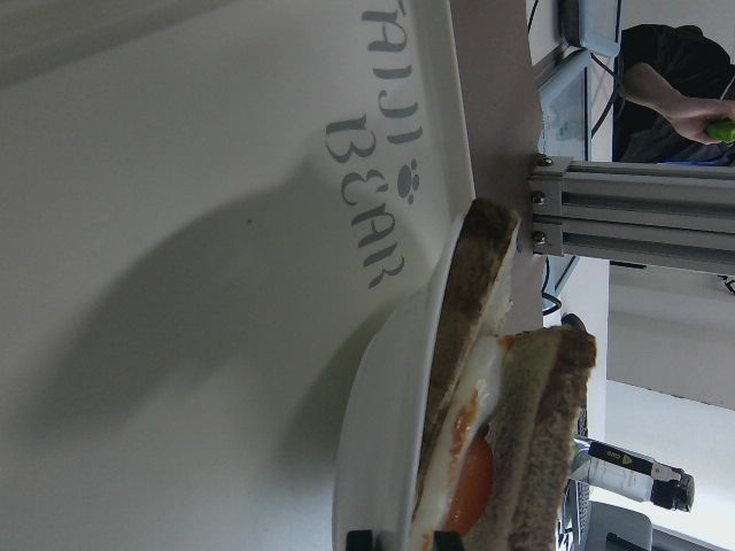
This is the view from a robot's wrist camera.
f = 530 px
> What distance is there between the spot at pixel (338, 122) and the spot at pixel (528, 294), in centimeters? Round it.
26 centimeters
> The spot at pixel (528, 294) or the spot at pixel (370, 94): which one is nearer the camera?
the spot at pixel (370, 94)
> Check: the spot at pixel (379, 204) nearer than 10 centimeters to camera? (Y/N)
N
> how far away is the spot at pixel (295, 296) from the spot at pixel (505, 351)
[centimeters] Round it.
8 centimeters
